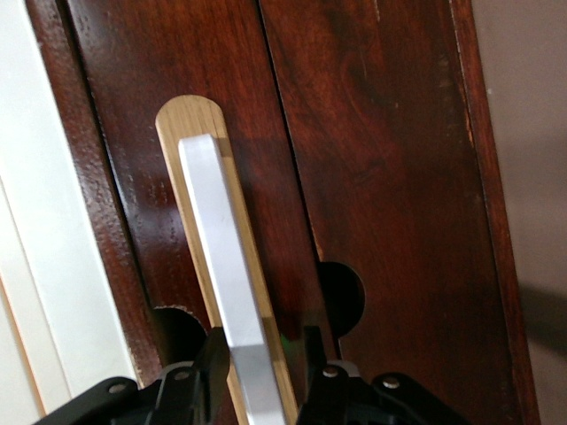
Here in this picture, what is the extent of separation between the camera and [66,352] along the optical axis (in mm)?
151

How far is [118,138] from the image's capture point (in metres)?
0.146

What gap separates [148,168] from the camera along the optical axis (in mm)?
149

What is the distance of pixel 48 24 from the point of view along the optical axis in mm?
137

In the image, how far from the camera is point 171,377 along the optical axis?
0.368ft

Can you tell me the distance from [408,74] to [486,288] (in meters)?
0.117

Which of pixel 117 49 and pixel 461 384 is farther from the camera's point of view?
pixel 461 384

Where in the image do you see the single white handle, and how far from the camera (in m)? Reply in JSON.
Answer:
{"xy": [232, 292], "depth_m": 0.134}

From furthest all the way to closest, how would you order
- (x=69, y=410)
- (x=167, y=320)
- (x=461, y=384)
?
(x=461, y=384)
(x=167, y=320)
(x=69, y=410)

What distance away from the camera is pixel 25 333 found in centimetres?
14.7

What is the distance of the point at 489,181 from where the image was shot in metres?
0.176

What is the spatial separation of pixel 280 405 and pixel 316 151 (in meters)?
0.110

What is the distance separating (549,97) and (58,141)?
21.0 cm

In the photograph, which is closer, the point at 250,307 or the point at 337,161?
the point at 250,307

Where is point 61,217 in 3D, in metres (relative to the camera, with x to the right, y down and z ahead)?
(-0.095, 0.000, 0.145)

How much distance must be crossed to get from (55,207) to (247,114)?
9.1cm

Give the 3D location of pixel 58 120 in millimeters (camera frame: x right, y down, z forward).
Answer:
(-94, -40, 141)

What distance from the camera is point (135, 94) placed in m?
0.145
